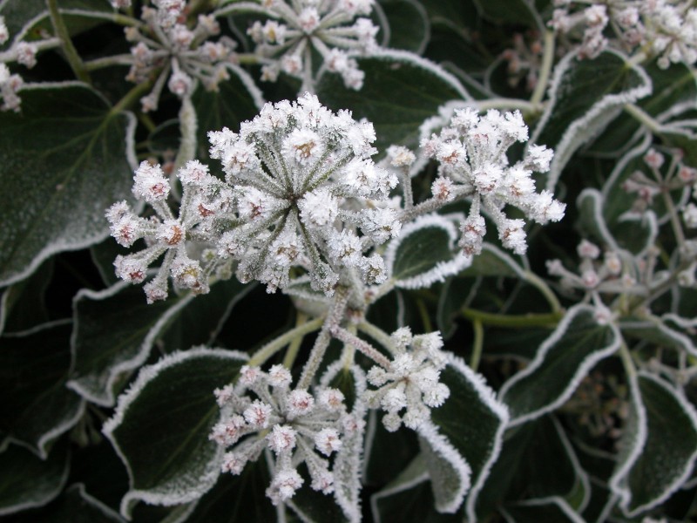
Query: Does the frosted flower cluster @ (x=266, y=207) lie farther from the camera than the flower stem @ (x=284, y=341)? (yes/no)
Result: No
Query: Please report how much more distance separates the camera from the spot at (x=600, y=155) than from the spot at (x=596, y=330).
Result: The depth of the spot at (x=600, y=155) exceeds that of the spot at (x=596, y=330) by 4.8 centimeters.
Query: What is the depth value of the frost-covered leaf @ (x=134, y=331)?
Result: The estimated depth of the frost-covered leaf @ (x=134, y=331) from the camera is 29.4 centimeters.
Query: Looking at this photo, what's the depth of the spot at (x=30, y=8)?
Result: Looking through the camera, the spot at (x=30, y=8) is about 29.3 centimeters away.
